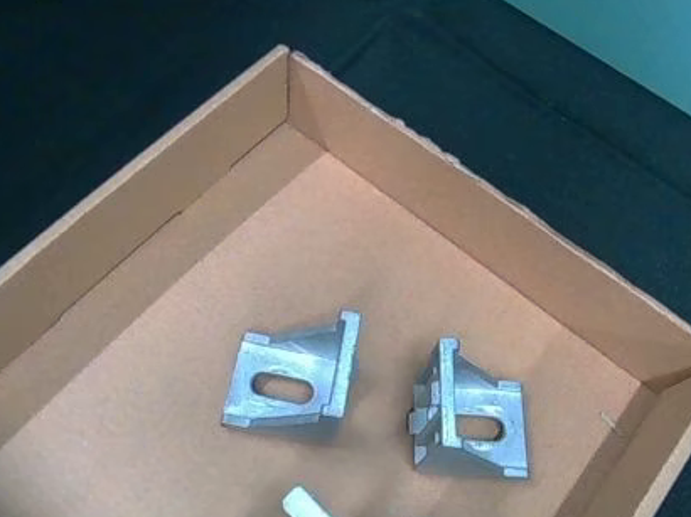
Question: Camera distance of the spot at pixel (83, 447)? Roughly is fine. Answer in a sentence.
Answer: The range from the camera to the spot at pixel (83, 447) is 22 cm.

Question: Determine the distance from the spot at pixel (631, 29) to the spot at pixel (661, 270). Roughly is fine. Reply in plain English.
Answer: Straight-line distance, the spot at pixel (631, 29) to the spot at pixel (661, 270): 12 cm.

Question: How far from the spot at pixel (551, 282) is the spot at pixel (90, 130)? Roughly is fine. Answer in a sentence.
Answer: The segment joining the spot at pixel (90, 130) and the spot at pixel (551, 282) has a length of 20 cm.

